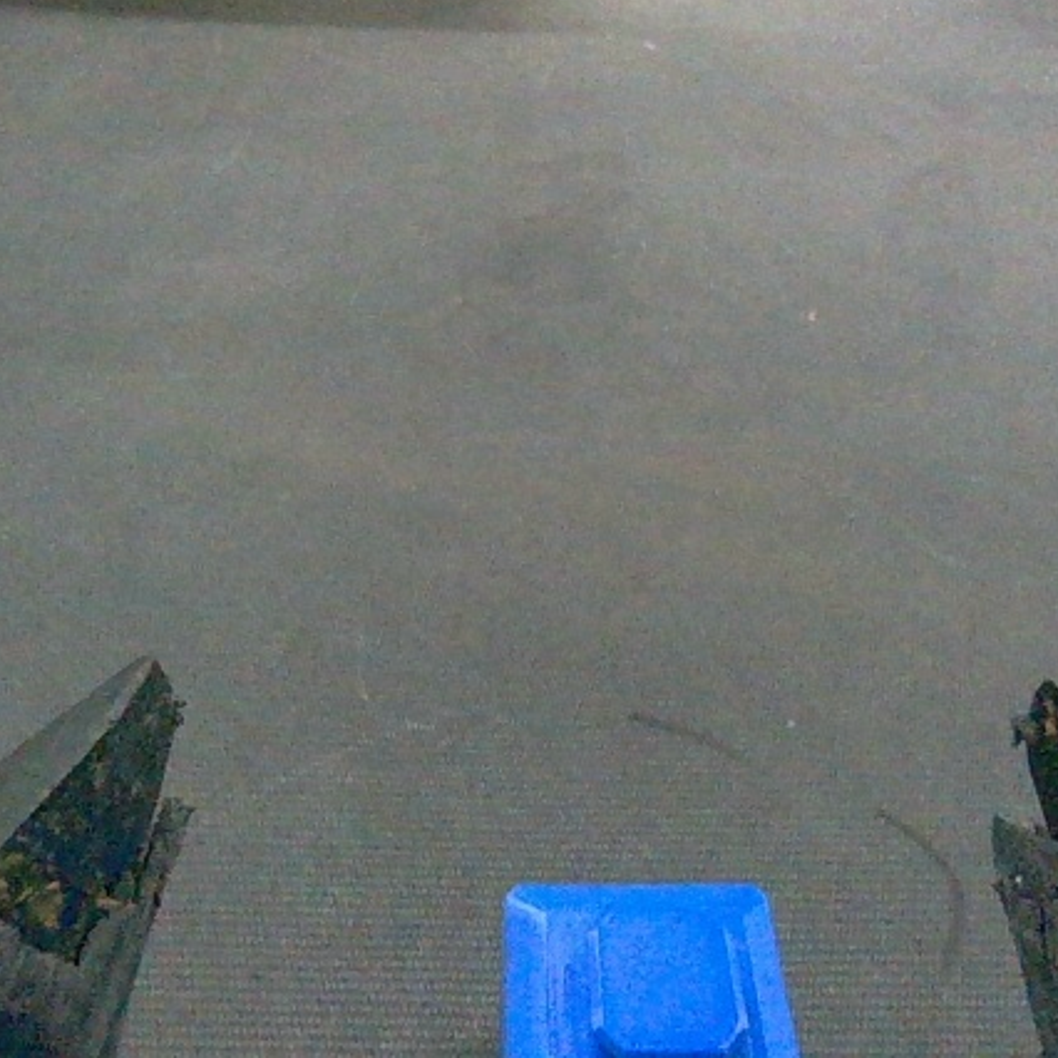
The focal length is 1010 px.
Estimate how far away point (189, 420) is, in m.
0.386
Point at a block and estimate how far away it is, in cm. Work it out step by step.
Location: (649, 972)
Edges: (502, 969), (781, 969)
Size in pixels = 781 − 502 = 279 px
Real size ≈ 4.3 cm
Depth = focal length × real size ÷ size in pixels = 1010 × 4.3 ÷ 279 = 15.6 cm
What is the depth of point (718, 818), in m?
0.263
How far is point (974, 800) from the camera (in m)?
0.270
